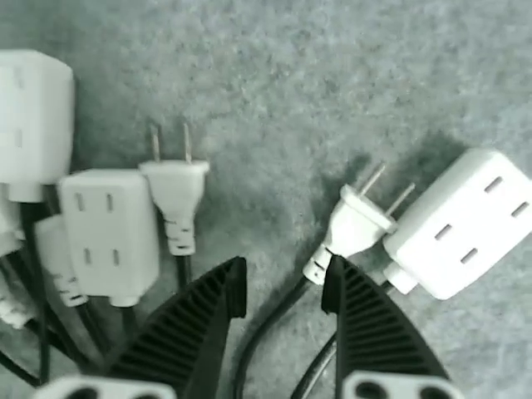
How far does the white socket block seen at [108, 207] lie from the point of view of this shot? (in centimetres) 13.7 centimetres
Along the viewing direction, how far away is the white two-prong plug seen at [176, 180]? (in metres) 0.144 metres
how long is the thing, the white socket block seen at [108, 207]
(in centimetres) 5.6 centimetres
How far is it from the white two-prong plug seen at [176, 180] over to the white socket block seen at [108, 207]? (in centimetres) 2.6 centimetres
